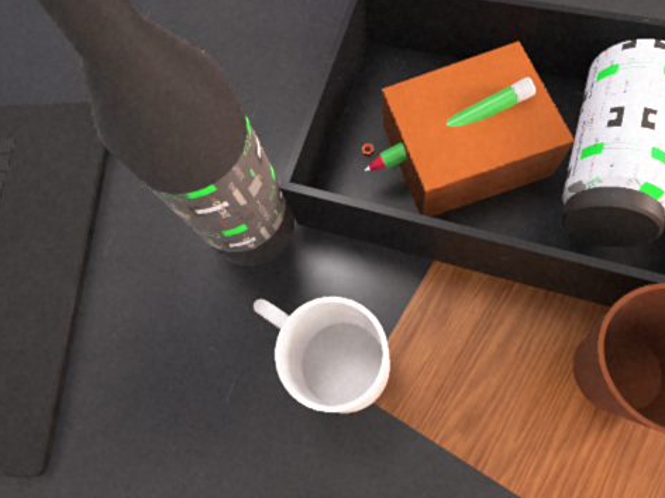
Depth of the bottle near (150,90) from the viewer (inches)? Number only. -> 9.1
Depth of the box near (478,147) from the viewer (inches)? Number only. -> 14.9
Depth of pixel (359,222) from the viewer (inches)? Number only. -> 15.3
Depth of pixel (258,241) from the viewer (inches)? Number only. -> 15.3
